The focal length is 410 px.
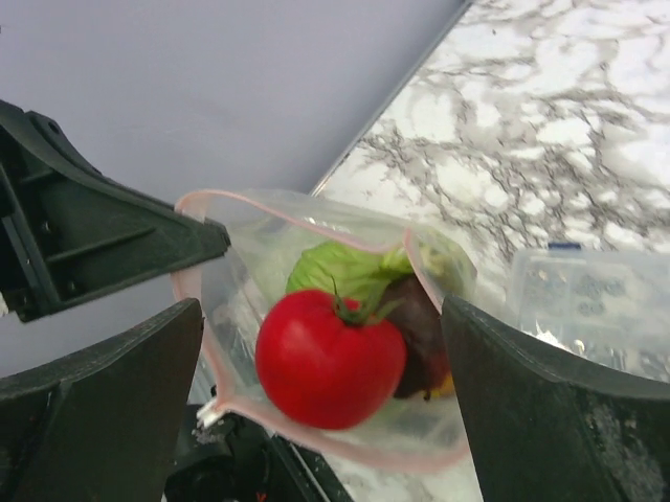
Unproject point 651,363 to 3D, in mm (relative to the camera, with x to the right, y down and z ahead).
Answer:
(254, 89, 328)

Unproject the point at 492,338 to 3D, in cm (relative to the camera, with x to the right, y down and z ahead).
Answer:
(3.8, 2.1, 10.2)

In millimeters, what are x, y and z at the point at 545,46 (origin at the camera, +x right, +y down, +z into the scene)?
(269, -268, 526)

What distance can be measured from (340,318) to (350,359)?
23mm

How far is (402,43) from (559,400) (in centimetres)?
70.6

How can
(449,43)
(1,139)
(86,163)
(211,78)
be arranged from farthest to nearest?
(449,43), (211,78), (86,163), (1,139)

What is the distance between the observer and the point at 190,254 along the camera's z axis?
0.207 m

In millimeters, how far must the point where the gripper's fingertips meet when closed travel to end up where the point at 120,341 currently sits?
67

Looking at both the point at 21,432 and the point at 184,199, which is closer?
the point at 21,432

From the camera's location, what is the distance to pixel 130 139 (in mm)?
508

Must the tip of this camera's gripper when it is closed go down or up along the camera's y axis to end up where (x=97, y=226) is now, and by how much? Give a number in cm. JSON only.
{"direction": "up", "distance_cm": 3.3}

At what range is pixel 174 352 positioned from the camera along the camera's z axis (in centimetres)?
12.1

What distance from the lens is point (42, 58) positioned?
42.5 cm

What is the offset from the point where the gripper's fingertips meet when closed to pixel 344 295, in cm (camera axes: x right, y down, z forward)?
(1.0, 0.4, 8.5)

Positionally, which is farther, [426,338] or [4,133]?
[426,338]

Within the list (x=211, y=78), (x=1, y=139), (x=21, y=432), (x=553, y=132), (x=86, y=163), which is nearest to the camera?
(x=21, y=432)

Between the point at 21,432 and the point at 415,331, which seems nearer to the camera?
the point at 21,432

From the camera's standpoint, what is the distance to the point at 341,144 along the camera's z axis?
693mm

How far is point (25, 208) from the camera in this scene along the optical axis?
0.598 feet

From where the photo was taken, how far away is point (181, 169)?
0.562m

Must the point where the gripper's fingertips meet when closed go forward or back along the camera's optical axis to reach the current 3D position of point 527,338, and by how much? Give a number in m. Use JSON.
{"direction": "back", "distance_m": 0.048}

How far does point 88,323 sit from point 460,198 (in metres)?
0.549

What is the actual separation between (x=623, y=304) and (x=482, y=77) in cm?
35.6

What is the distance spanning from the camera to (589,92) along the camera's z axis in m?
0.464

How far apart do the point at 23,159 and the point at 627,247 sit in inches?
17.97

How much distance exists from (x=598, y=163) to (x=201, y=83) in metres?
0.475

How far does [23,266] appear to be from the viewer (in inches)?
7.15
